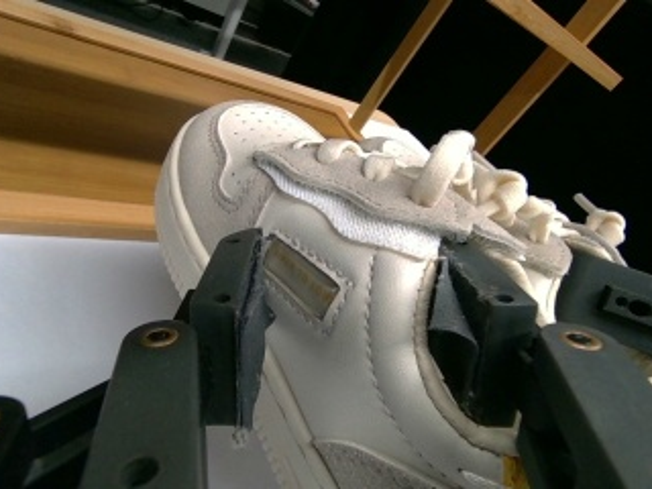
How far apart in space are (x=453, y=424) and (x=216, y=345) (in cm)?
4.6

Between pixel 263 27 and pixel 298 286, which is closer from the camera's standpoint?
pixel 298 286

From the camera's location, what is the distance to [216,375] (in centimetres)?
7.4

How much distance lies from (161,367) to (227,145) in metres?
0.092

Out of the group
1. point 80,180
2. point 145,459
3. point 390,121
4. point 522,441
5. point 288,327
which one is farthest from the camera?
point 390,121

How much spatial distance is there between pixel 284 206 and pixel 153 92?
290 mm

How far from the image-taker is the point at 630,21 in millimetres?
1035

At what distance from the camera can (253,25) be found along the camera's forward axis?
220.7 cm

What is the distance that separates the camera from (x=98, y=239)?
0.745 feet

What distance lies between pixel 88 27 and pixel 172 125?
12.3 centimetres

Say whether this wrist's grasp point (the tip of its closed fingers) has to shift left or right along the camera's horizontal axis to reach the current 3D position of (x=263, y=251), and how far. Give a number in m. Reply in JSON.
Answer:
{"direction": "left", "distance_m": 0.018}

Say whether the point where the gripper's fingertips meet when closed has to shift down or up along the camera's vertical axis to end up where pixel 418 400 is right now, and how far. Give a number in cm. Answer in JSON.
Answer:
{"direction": "down", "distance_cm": 2.2}

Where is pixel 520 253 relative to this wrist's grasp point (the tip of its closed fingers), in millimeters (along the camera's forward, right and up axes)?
(6, 47, 5)

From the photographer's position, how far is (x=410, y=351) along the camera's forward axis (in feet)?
0.285

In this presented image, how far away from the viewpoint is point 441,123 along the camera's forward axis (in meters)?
1.433

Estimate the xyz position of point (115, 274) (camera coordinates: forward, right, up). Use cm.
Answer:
(21.8, -10.7, -1.5)

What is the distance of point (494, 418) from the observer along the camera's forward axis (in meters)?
0.080

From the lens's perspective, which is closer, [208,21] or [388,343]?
[388,343]

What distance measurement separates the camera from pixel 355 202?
101 millimetres

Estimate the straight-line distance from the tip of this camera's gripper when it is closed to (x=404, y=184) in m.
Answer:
0.029

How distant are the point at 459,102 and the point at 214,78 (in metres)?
1.138

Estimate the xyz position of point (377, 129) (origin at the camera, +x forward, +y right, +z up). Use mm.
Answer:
(577, 67, 149)

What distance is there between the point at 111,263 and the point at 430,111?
4.585ft

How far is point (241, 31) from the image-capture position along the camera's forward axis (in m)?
2.315

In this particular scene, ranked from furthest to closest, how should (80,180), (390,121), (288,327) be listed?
(390,121)
(80,180)
(288,327)

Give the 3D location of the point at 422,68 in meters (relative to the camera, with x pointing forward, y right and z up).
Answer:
(1.502, 0.324, 0.593)

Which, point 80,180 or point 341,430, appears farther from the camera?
point 80,180
